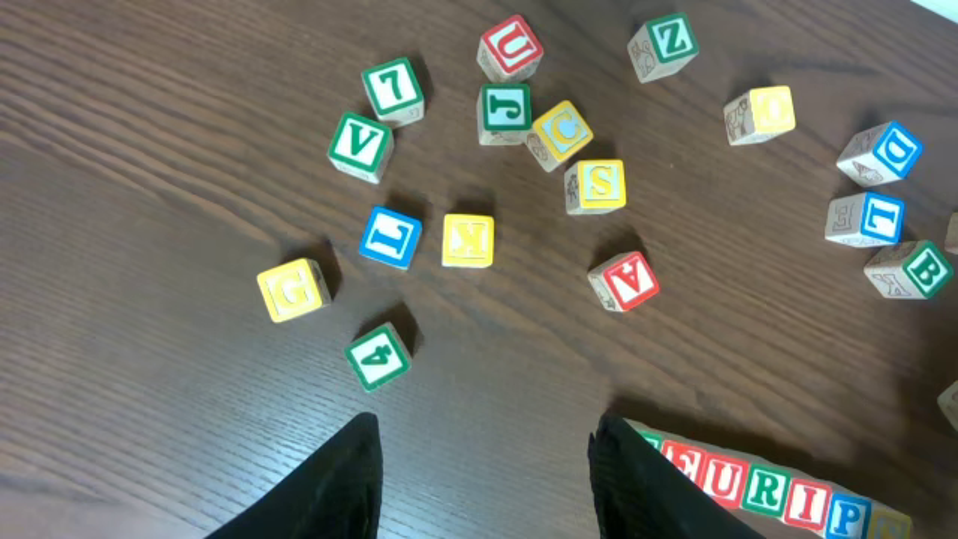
- the pale-yellow-topped wooden cube at (560, 135) horizontal side vs hand: Right
- Own-frame vertical fingertip shift toward the pale-yellow-topped wooden cube at (560, 135): Up
- the pale-yellow-topped wooden cube at (560, 135) depth along approach from fingertips: 24 cm
